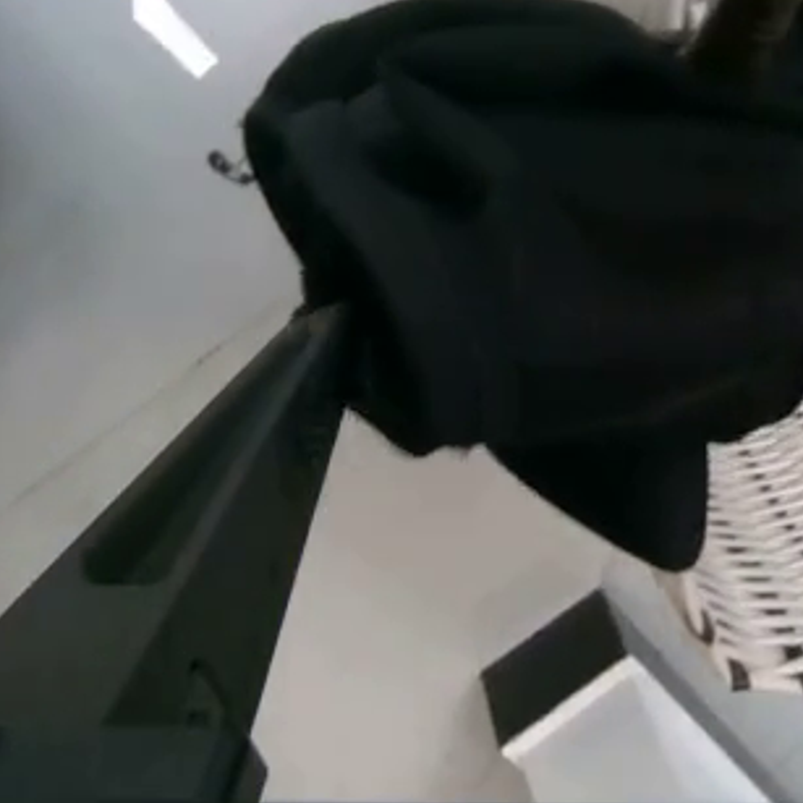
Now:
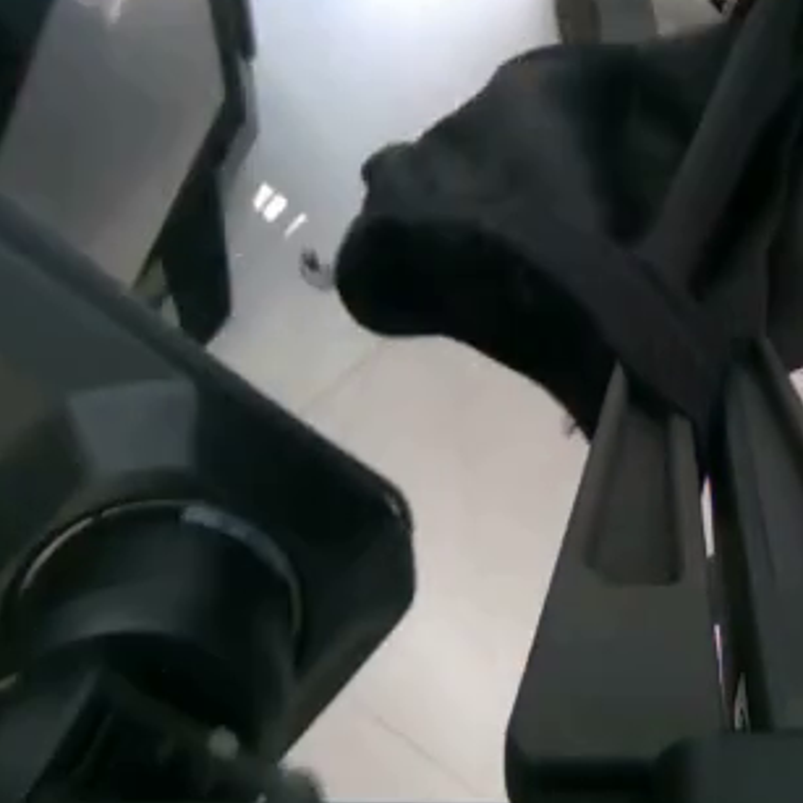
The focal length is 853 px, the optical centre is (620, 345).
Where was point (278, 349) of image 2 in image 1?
[46, 380]
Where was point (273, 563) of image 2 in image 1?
out of view
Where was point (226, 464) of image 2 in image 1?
out of view
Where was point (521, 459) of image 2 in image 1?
[362, 504]
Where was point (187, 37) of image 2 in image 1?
out of view
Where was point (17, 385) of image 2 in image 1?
out of view
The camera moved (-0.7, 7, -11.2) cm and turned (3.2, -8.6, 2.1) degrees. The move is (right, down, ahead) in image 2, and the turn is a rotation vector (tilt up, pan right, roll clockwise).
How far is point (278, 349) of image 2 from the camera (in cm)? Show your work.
In image 1: (46, 380)
Lens distortion: too large to triangulate
Depth by eye ≈ 77.0 cm
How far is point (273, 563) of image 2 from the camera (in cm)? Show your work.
In image 1: out of view, so can't triangulate
Depth by eye ≈ 31.6 cm
